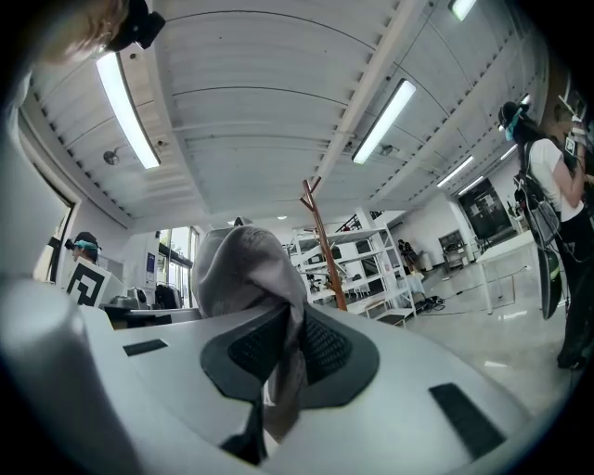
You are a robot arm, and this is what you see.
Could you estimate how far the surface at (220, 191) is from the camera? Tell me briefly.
2.21 m from the camera.
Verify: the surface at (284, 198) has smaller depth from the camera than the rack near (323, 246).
nope
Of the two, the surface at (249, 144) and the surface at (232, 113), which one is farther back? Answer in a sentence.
It's the surface at (249, 144).
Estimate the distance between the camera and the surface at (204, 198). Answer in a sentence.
I'd estimate 2.08 m.
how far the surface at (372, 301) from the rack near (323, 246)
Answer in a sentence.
It's about 2.15 m.
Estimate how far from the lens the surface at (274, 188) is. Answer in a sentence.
It's about 2.51 m away.
